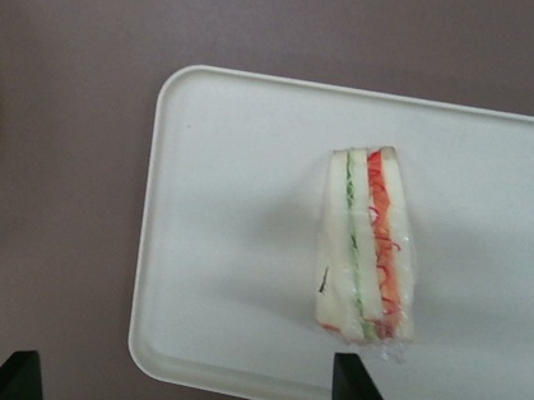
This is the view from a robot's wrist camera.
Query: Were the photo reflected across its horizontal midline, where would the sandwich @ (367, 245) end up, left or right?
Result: right
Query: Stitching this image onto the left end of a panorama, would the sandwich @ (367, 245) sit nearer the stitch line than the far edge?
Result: yes
